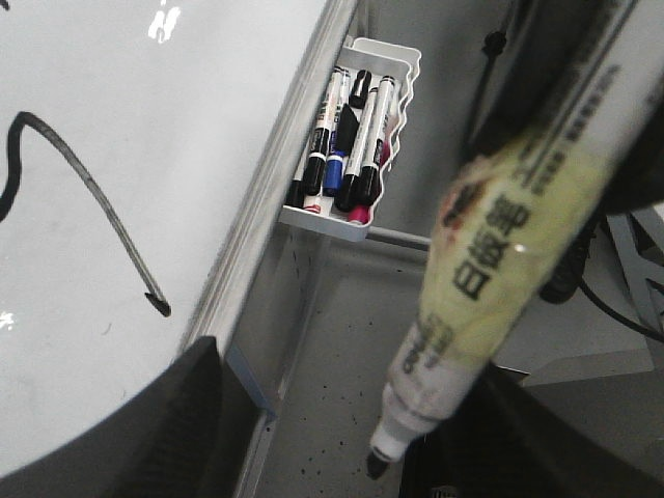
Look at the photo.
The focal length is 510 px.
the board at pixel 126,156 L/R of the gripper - left
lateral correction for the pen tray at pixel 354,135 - right
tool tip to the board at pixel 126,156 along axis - 10 centimetres
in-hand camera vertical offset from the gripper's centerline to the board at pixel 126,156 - up by 3 centimetres
